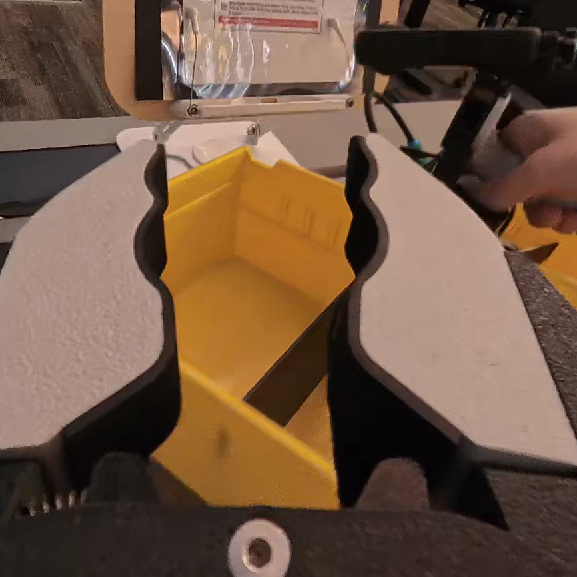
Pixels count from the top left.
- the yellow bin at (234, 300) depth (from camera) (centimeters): 48
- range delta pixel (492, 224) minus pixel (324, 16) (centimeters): -17
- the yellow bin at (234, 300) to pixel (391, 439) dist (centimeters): 40
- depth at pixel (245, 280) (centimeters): 51
